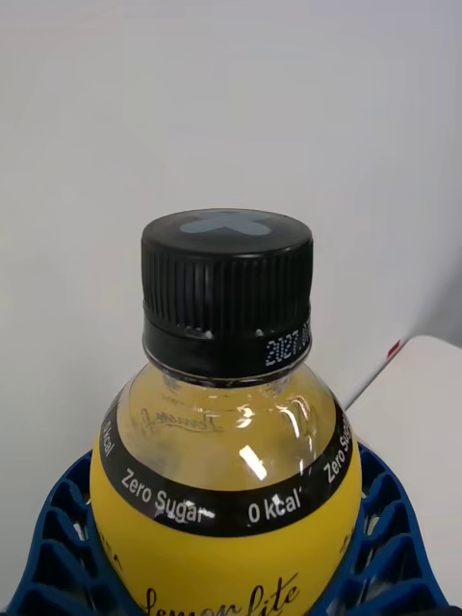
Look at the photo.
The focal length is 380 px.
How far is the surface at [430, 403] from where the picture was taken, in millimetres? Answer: about 611 mm
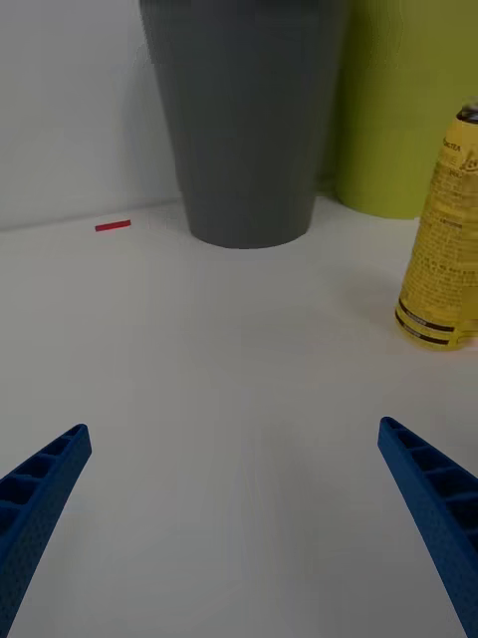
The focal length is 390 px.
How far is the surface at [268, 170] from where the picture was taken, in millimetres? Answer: about 389 mm
